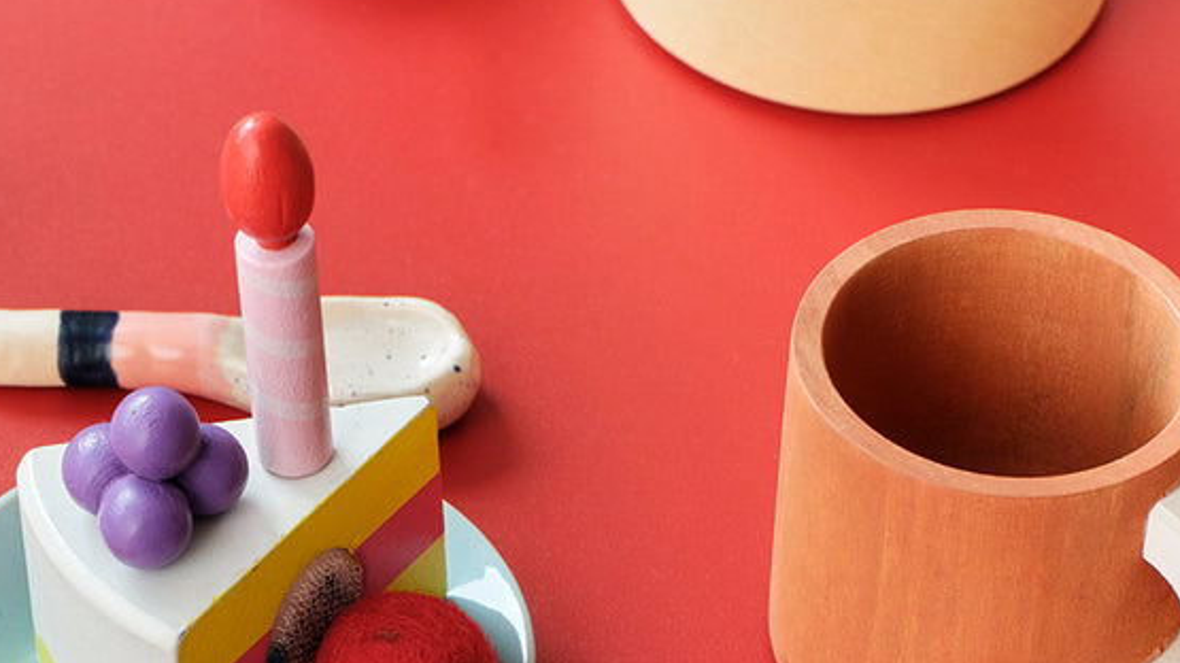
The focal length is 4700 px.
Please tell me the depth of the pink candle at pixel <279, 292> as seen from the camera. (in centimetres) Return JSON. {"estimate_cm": 82.0}
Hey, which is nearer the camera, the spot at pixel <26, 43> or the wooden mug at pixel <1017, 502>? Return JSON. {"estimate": "wooden mug at pixel <1017, 502>"}
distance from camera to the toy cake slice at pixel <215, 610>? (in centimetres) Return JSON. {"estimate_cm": 83.4}
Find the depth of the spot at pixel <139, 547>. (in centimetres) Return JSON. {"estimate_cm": 83.3}
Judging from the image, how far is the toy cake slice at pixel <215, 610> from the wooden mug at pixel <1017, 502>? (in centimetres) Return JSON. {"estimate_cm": 14.1}
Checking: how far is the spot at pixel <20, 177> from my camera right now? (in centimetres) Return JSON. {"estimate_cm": 99.4}
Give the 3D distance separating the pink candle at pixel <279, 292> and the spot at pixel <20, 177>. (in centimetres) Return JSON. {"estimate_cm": 18.6}
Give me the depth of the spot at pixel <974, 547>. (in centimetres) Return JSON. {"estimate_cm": 82.8}
